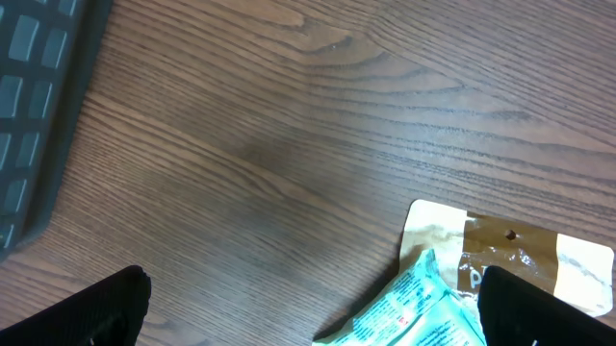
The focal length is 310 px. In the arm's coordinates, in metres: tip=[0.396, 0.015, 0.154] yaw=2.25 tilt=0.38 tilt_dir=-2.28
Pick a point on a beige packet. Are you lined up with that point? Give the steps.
Beige packet: pixel (561, 262)
Where the gripper would land: (321, 199)
Offset right in the image ≈ 0.185 m
Offset up in the image ≈ -0.044 m
Image right, in the arm's axes = (cos(yaw), sin(yaw)) = (cos(2.25), sin(2.25)) = (-0.628, 0.778)
Image up, in the arm's axes = (-sin(yaw), cos(yaw)) = (-0.778, -0.628)
Move = offset right × image right + offset up × image up = 0.185 × (-0.628, 0.778) + (-0.044) × (-0.778, -0.628) = (-0.082, 0.172) m
Target = tip + move = (0.396, 0.015) + (-0.082, 0.172) = (0.314, 0.187) m
Length of the move = √((-0.082)² + 0.172²) = 0.191 m
Lined up (within 0.02 m)? 0.191 ≥ 0.02, so no
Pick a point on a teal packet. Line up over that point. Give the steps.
Teal packet: pixel (416, 315)
Where the gripper would land: (321, 199)
Offset right in the image ≈ 0.070 m
Offset up in the image ≈ -0.077 m
Image right, in the arm's axes = (cos(yaw), sin(yaw)) = (cos(2.25), sin(2.25)) = (-0.628, 0.778)
Image up, in the arm's axes = (-sin(yaw), cos(yaw)) = (-0.778, -0.628)
Move = offset right × image right + offset up × image up = 0.070 × (-0.628, 0.778) + (-0.077) × (-0.778, -0.628) = (0.016, 0.103) m
Target = tip + move = (0.396, 0.015) + (0.016, 0.103) = (0.412, 0.118) m
Length of the move = √(0.016² + 0.103²) = 0.104 m
Lined up to begin with (within 0.02 m)? 0.104 ≥ 0.02, so no
